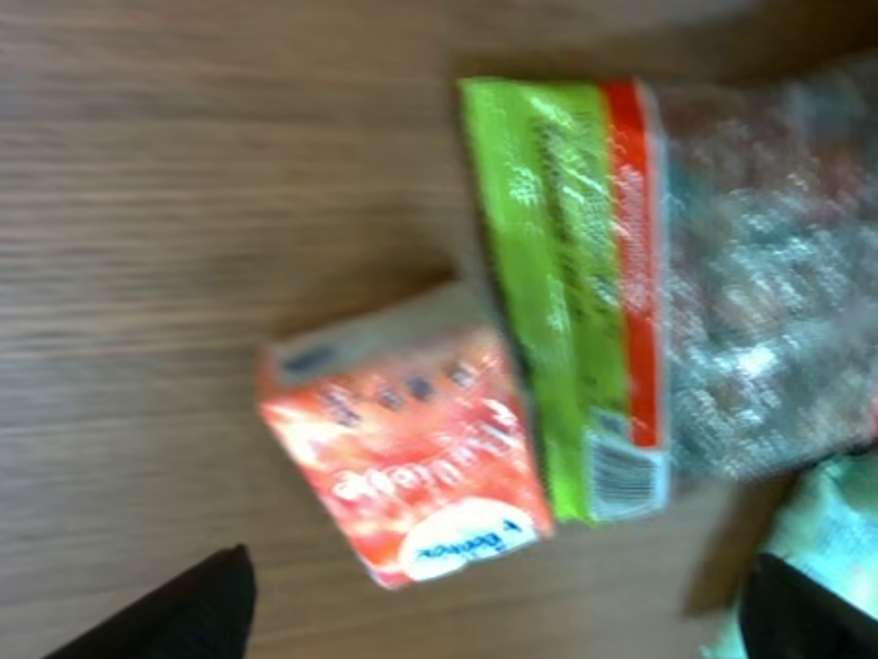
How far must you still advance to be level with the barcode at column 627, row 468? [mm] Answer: 77
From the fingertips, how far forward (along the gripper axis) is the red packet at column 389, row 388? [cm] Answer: 5
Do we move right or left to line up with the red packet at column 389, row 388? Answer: left
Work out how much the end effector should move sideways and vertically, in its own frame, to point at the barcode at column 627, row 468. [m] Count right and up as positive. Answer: 0.04, -0.03
